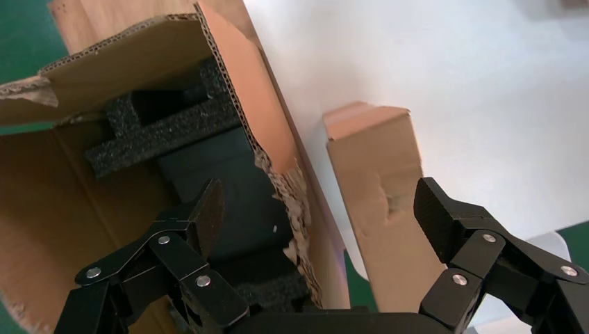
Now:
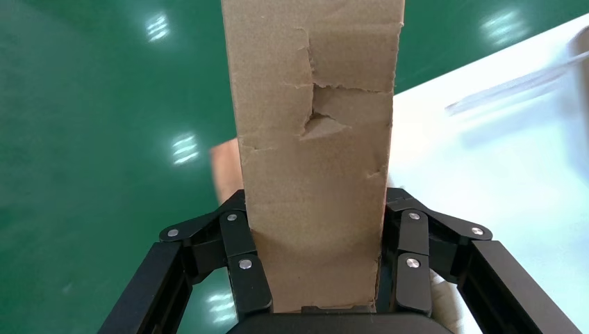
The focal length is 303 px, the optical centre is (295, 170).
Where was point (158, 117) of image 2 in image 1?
out of view
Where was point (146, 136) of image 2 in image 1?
out of view
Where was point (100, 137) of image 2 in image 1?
out of view
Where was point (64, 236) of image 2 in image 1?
out of view
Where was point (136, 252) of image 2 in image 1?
out of view
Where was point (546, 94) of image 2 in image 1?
out of view
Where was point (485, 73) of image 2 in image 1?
out of view
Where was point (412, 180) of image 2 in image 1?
[282, 27]
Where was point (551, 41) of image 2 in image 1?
out of view
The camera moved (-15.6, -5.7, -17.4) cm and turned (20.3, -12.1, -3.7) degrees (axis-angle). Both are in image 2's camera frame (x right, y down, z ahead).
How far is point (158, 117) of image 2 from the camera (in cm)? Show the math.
In image 1: out of view, so can't triangulate
Depth ≈ 76.3 cm
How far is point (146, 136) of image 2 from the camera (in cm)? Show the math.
In image 1: out of view, so can't triangulate
Depth ≈ 76.3 cm
